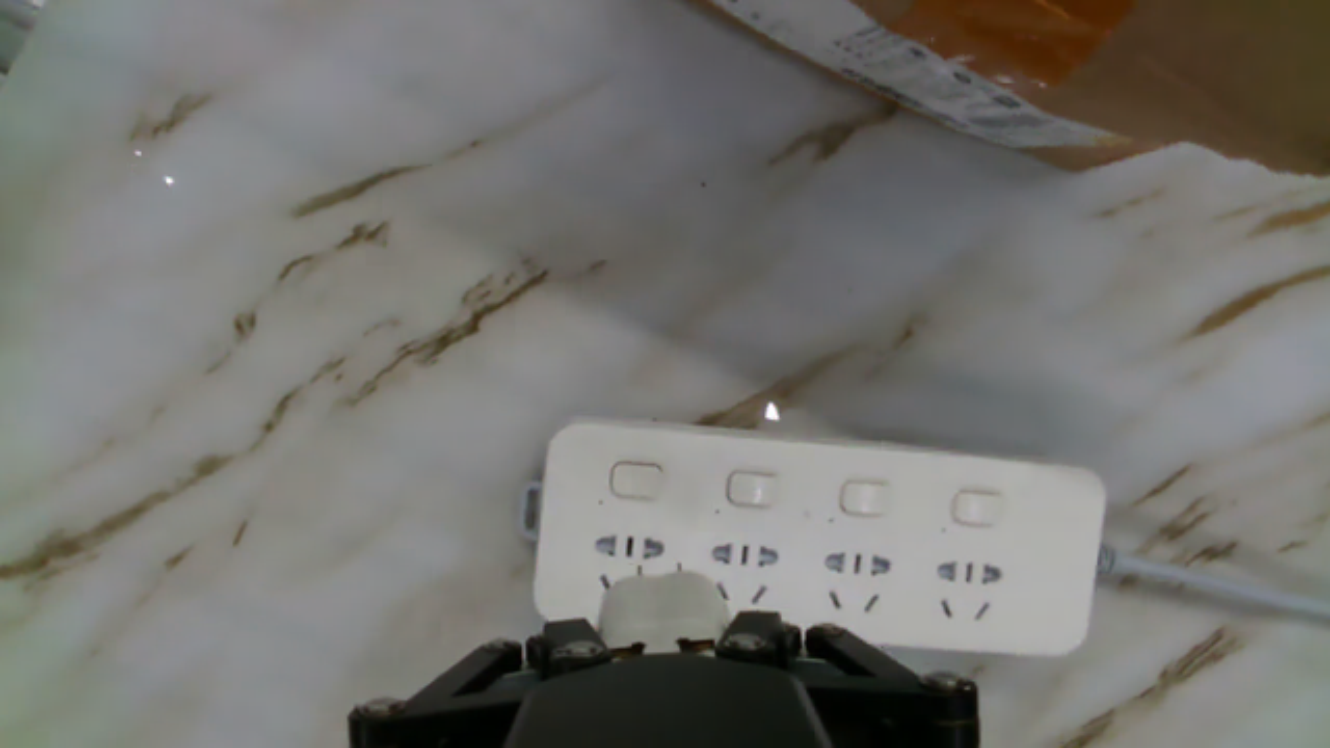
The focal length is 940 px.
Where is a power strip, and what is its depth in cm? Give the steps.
Position in the image: (925, 547)
Endpoints: (541, 515), (1097, 559)
Span in pixels = sqrt((1097 - 541)^2 + (559 - 515)^2) = 558 px
Actual span: about 20.7 cm
Distance = focal length * actual span / span in pixels = 940 * 20.7 / 558 = 34.9 cm
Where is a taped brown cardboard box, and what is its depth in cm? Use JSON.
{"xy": [1087, 82], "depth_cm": 24.2}
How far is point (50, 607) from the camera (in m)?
0.346
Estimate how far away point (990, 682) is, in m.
0.385
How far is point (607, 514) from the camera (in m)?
0.333
